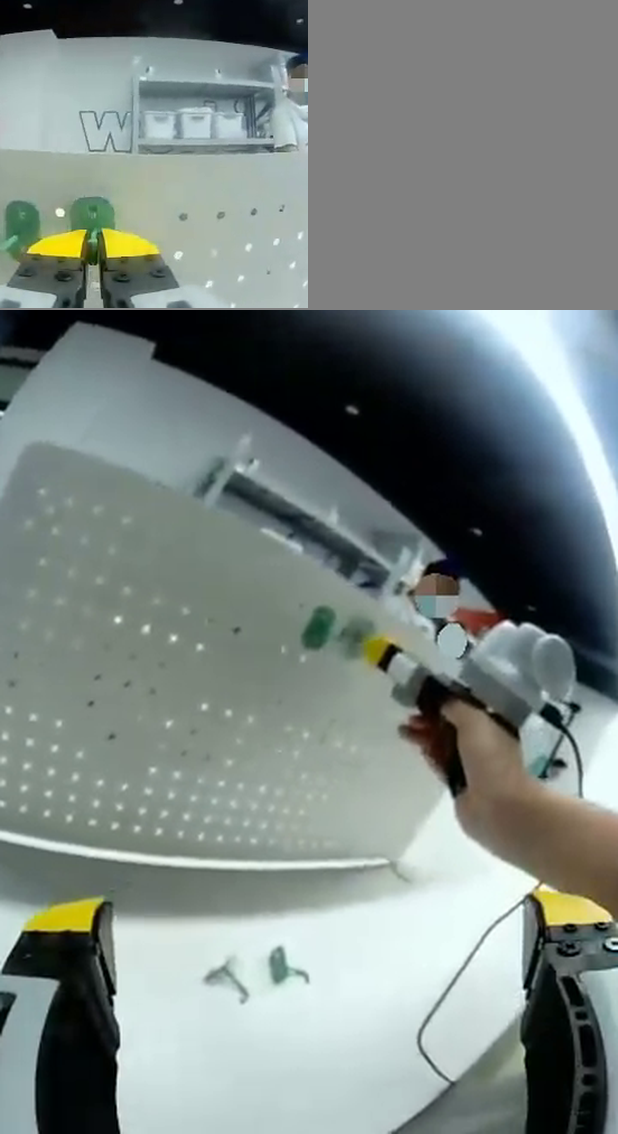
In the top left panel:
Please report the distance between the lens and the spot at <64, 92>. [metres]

~2.59 m.

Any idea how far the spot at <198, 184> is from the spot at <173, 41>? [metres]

~3.00 m.

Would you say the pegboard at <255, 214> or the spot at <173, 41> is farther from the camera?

The spot at <173, 41>.

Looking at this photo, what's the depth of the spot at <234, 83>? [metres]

~2.23 m.

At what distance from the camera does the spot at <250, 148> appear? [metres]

~2.72 m.

